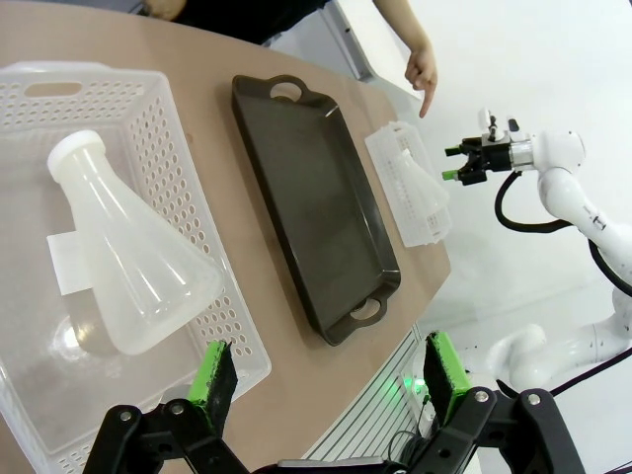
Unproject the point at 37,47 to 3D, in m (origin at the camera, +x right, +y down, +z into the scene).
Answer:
(-0.280, -0.195, 0.240)

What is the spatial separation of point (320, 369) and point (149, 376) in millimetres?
243

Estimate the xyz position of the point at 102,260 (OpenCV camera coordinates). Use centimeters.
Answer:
(-15.2, 1.3, 22.3)

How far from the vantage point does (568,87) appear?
1181 millimetres

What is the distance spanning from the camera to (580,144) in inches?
23.45

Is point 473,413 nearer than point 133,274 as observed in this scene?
Yes

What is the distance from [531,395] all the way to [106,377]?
0.963ft

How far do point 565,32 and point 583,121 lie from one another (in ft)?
1.370

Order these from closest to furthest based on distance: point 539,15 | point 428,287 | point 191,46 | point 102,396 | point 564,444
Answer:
1. point 564,444
2. point 102,396
3. point 191,46
4. point 428,287
5. point 539,15

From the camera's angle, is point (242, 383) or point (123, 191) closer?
point (123, 191)

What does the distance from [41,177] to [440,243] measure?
1.012 m

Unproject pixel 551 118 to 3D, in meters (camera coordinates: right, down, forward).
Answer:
(1.036, -0.545, 1.265)

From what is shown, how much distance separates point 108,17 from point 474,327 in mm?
1889

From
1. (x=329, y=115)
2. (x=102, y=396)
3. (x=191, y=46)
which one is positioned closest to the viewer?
(x=102, y=396)

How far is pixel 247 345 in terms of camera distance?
0.302 m

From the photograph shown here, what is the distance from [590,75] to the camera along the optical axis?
3.624 ft

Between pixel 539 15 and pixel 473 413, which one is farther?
pixel 539 15

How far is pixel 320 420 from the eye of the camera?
431 mm

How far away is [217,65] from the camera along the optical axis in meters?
0.456

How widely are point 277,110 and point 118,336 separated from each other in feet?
1.397

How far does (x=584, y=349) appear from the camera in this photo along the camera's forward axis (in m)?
0.682

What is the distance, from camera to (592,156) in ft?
3.973

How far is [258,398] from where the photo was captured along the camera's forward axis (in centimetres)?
36.5
